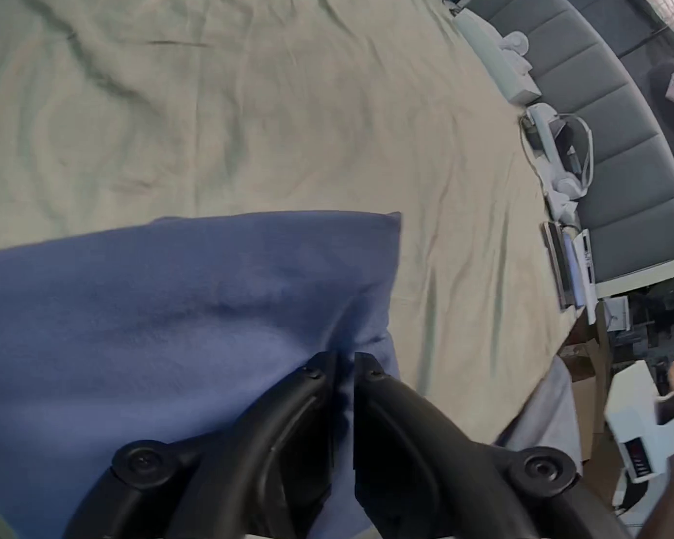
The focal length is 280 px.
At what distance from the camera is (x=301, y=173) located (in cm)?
17.0

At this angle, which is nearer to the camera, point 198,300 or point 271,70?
point 198,300

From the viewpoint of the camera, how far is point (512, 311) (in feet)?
0.86

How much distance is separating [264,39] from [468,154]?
0.873 ft

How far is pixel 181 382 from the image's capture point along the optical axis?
0.10 metres

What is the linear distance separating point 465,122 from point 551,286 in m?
0.29

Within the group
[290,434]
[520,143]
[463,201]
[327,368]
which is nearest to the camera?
[290,434]

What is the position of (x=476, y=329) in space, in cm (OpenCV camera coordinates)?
(12.1, 5.6, 22.1)

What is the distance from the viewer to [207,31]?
150mm

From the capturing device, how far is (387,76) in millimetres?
252

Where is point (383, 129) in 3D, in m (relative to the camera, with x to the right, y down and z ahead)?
(0.041, -0.125, 0.223)

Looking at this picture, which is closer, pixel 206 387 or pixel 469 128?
pixel 206 387

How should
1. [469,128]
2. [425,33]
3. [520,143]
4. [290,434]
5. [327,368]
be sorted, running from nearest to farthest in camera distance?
1. [290,434]
2. [327,368]
3. [469,128]
4. [425,33]
5. [520,143]

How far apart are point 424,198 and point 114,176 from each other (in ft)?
0.75

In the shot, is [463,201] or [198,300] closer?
[198,300]

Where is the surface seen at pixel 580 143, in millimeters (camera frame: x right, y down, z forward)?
(625, -304, 467)

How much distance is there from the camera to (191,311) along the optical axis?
109 millimetres

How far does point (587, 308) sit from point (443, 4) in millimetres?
1004

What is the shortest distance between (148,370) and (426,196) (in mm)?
234

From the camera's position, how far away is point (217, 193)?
0.14 metres

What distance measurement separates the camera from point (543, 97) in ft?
1.81

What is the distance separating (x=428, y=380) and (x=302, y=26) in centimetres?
34.1

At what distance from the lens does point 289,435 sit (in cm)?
6.8
